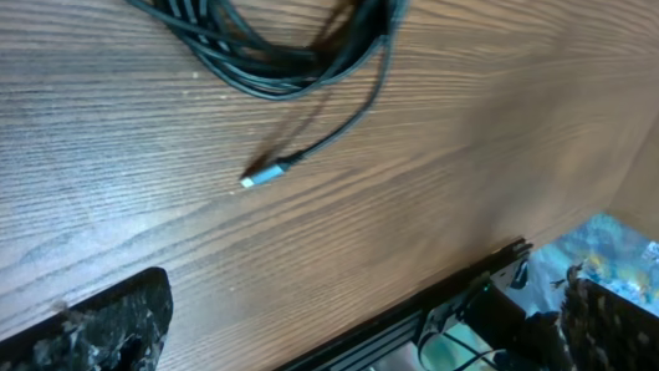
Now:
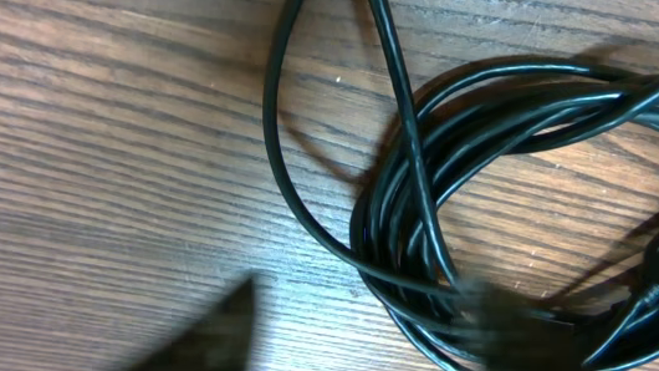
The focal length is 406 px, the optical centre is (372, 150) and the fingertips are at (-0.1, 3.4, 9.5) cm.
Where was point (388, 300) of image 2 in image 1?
[196, 44]
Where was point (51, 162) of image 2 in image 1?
out of view
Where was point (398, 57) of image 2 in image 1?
out of view
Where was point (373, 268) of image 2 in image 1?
[180, 21]
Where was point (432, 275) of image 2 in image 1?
[225, 30]
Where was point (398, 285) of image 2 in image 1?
[201, 34]
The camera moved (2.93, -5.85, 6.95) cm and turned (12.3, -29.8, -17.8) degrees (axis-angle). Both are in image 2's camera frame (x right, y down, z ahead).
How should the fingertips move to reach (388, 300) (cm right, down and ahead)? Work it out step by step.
In image 1: (196, 44)
Lens distortion: small
Corrected for the turn = (196, 44) rotated by (-12.3, 29.8, 17.8) degrees = (440, 125)
Shift in y = 125 - 300 = -175 px
Pixels from centre = 125 - 150 = -25 px
Depth = (focal length × move down - pixels from centre × move ahead) / shift = (406 × (-5.85) - (-25) × 6.95) / (-175) = (-2375.1 - (-173.75)) / (-175) = -2201.35 / (-175) = 12.6 cm
Right of the camera = (x - centre x) × depth / focal length = (388 - 372) × 12.6 / 406 = 0.5 cm
Down from the camera = (y - centre y) × depth / focal length = (300 - 150) × 12.6 / 406 = 4.7 cm
From the fingertips = (right, down, depth) - fingertips = (0.5, 4.7, 12.6) - (-0.1, 3.4, 9.5) = (0.6, 1.3, 3.1) cm
Would closing now pinch that exact spot? no
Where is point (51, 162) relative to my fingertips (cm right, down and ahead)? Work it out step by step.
In image 1: out of view, so can't triangulate
Estimated depth ≈ 12.6 cm
Right of the camera = (x - centre x) × depth / focal length = (51 - 372) × 12.6 / 406 = -10.0 cm
Down from the camera = (y - centre y) × depth / focal length = (162 - 150) × 12.6 / 406 = 0.4 cm
From the fingertips = (right, down, depth) - fingertips = (-10.0, 0.4, 12.6) - (-0.1, 3.4, 9.5) = (-9.9, -3.0, 3.1) cm
Would closing now pinch that exact spot? no
